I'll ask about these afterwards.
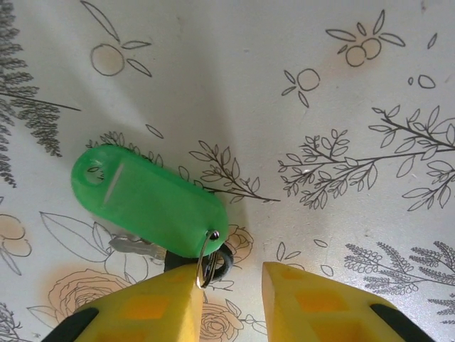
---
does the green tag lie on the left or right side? left
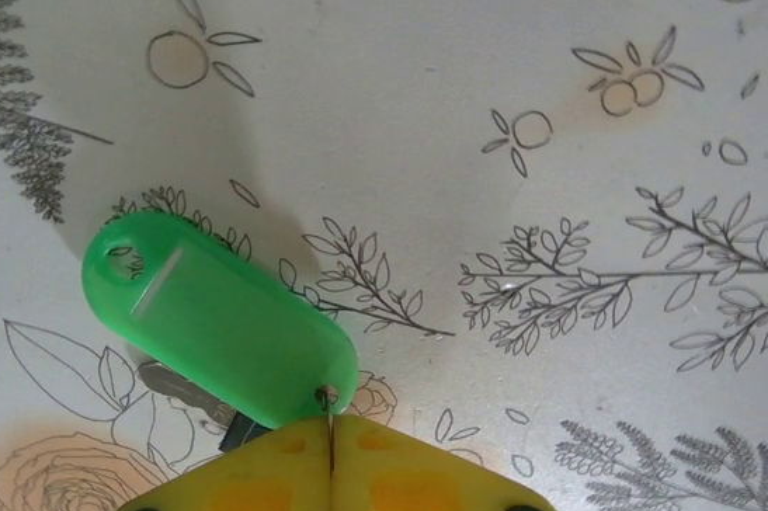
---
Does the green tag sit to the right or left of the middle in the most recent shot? left
